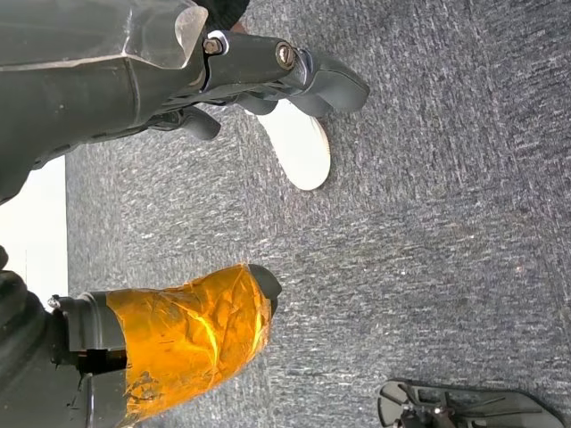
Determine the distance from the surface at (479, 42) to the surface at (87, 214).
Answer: Approx. 1.142 metres
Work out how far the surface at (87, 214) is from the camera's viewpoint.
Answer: Approx. 1.197 metres
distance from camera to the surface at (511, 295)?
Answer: Approx. 0.497 metres
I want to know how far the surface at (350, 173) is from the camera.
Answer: Approx. 0.636 metres
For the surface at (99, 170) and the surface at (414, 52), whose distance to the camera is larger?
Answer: The surface at (99, 170)
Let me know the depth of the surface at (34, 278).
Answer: Approx. 1.267 metres
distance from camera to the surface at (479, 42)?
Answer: Approx. 0.532 metres
